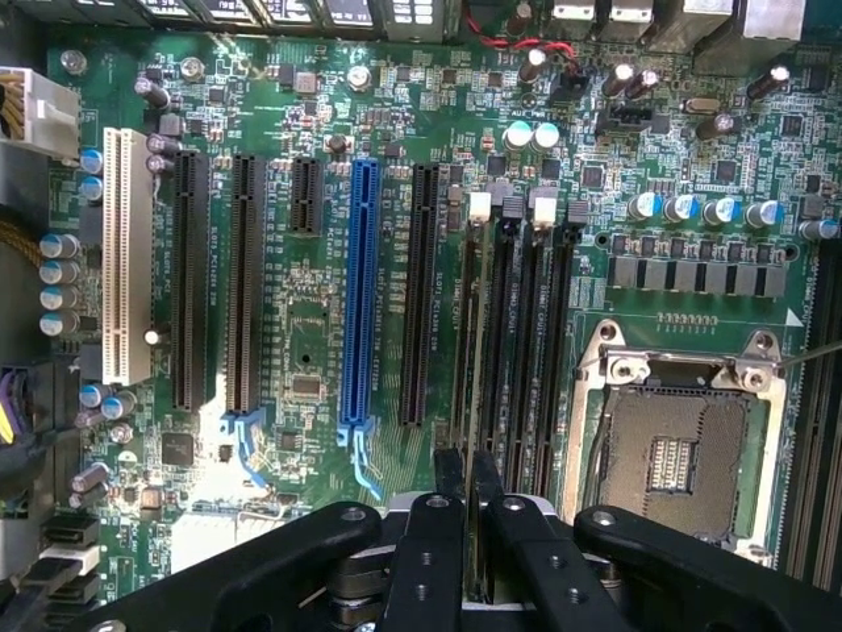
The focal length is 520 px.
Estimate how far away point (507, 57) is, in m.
0.175
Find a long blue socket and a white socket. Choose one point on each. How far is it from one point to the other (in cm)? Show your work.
Long blue socket: at (357, 289), depth ≈ 17.9 cm
White socket: at (123, 257), depth ≈ 16.9 cm
Difference across the image ≈ 7.7 cm
Depth difference = 17.9 - 16.9 = 1.0 cm
Distance = sqrt(difference across the image^2 + depth difference^2) = sqrt(7.7^2 + 1.0^2) = 7.8 cm
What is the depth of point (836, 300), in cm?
17.8
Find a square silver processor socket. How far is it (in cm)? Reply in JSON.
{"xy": [676, 448], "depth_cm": 18.6}
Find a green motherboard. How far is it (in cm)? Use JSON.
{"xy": [301, 329], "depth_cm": 18.6}
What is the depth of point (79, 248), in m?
0.182
